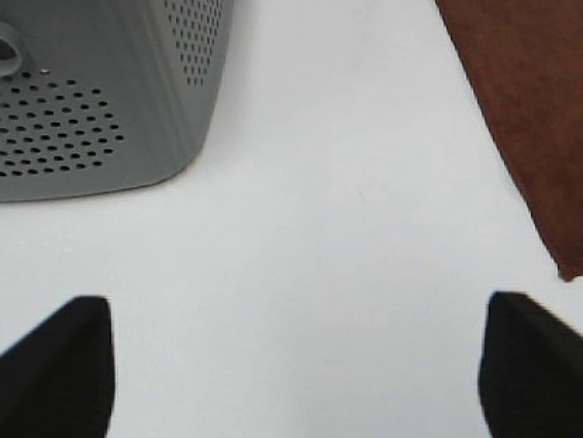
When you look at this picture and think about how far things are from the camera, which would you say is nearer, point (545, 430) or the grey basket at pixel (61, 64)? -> Point (545, 430).
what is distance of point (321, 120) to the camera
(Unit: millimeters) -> 486 millimeters.
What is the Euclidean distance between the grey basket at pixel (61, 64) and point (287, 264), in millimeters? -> 172 millimeters.
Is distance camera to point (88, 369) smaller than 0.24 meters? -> Yes.
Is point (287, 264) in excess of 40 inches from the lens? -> No.
